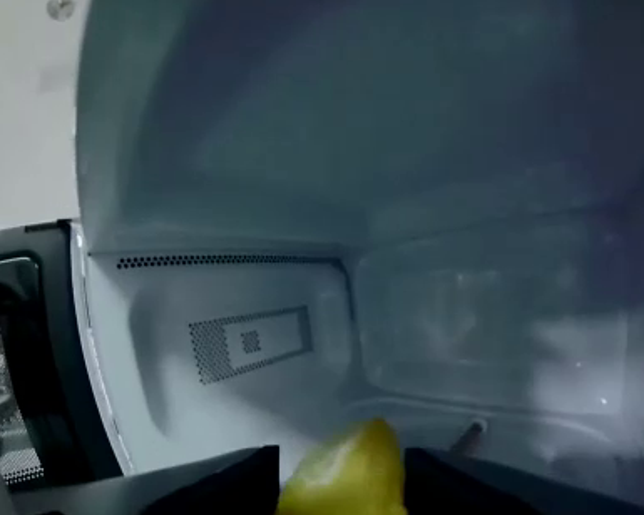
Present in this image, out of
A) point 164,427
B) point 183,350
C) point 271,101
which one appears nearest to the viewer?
point 271,101

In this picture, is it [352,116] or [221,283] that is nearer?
[352,116]

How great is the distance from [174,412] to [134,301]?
8.0cm

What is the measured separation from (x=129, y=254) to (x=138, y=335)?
0.052m

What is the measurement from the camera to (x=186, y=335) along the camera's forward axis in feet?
0.557

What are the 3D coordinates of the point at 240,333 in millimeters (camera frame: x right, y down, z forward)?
(-71, 63, 205)

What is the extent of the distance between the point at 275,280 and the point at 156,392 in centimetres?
14.1

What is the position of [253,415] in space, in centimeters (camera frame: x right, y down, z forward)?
(-6.3, 13.3, 18.8)

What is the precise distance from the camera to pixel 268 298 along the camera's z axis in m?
0.236

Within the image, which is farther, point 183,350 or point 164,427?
point 183,350

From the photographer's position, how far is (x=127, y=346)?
5.30 inches

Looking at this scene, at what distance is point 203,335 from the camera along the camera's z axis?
7.09 inches

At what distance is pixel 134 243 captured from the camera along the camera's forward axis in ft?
0.489

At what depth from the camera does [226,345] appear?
193 millimetres

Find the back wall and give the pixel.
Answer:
(516, 305)

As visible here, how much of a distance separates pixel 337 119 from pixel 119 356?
0.185 metres

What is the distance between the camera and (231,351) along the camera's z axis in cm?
19.5

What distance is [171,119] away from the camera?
0.102 meters
